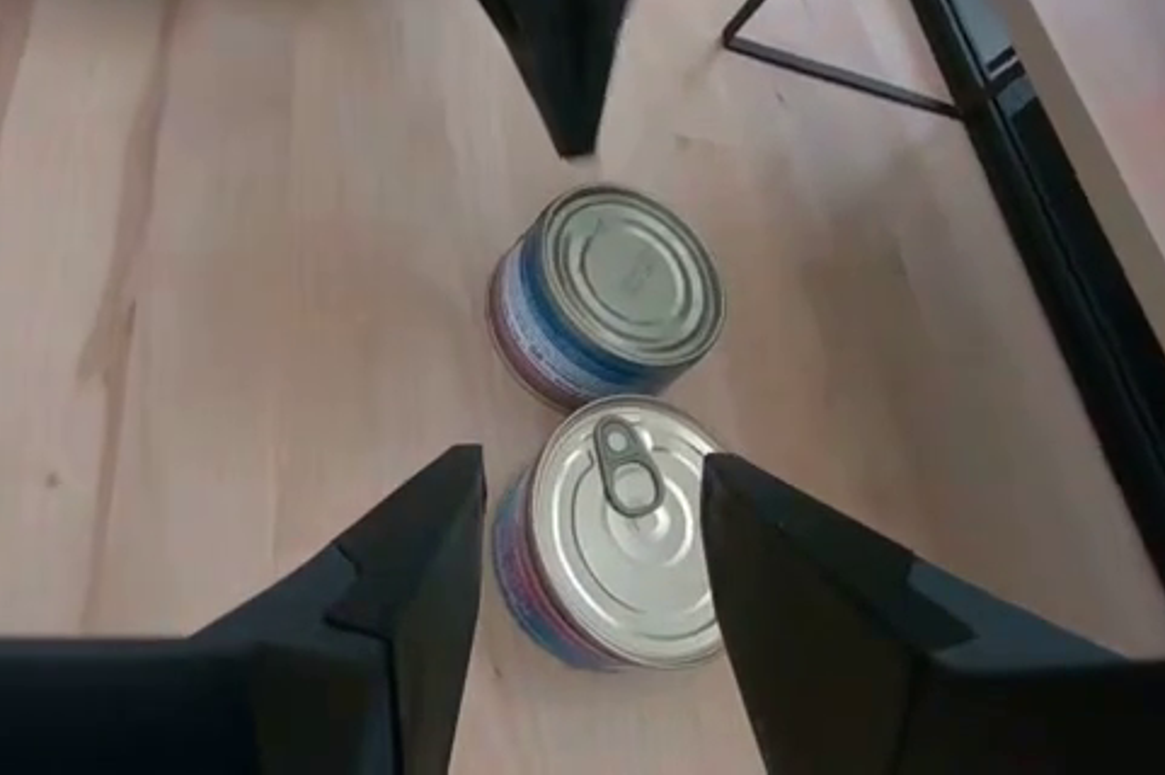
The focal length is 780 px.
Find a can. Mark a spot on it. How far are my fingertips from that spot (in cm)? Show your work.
Where the fingertips would meet: pixel (602, 477), depth ~ 10.9 cm
Can: pixel (597, 529), depth ~ 23.9 cm
Forward = object depth - fingertip depth = 23.9 - 10.9 = 13.0 cm
Right of the fingertips ~ 1.1 cm
Down from the fingertips ~ 3.8 cm
Distance = sqrt(forward**2 + right**2 + down**2) = sqrt(13.0**2 + 1.1**2 + 3.8**2) = 13.6 cm
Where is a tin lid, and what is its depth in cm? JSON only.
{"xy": [628, 262], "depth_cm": 28.9}
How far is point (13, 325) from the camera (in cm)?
23.5
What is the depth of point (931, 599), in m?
0.065
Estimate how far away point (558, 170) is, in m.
0.359
